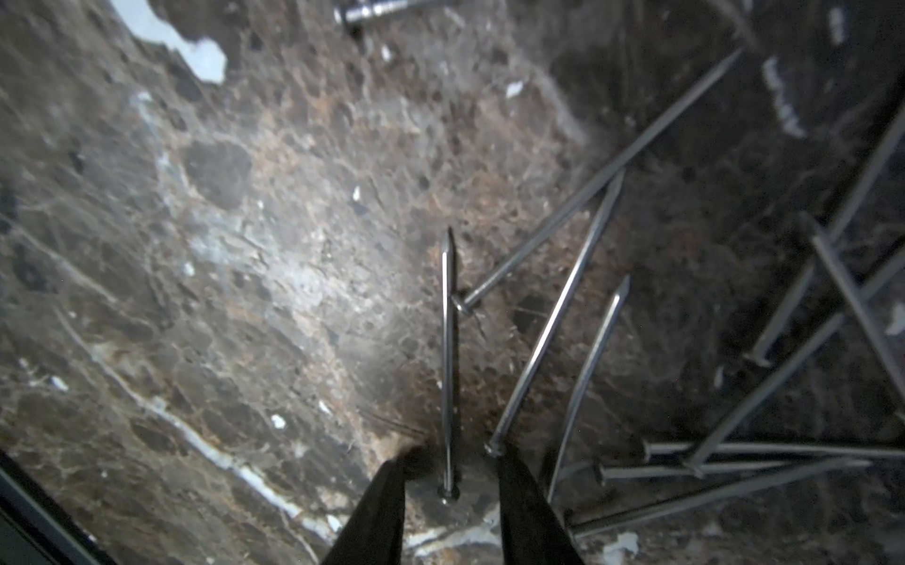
Quick one: fingertip distance to the nail at (598, 222), in millimetres?

77

